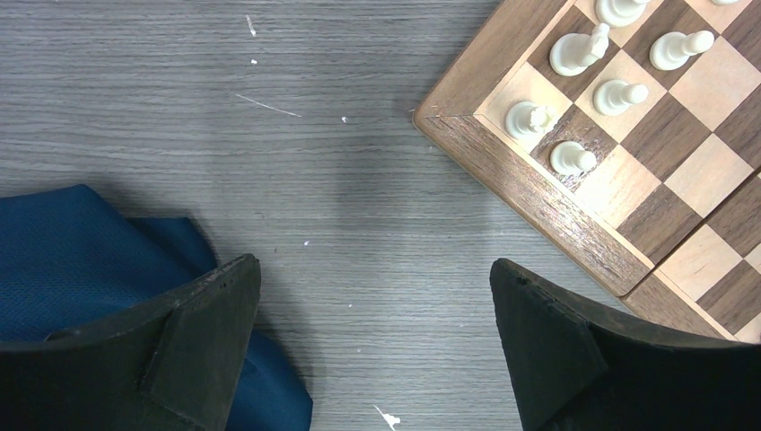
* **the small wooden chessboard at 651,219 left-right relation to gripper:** right
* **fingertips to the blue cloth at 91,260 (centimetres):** 14
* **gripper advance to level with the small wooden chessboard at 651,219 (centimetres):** 4
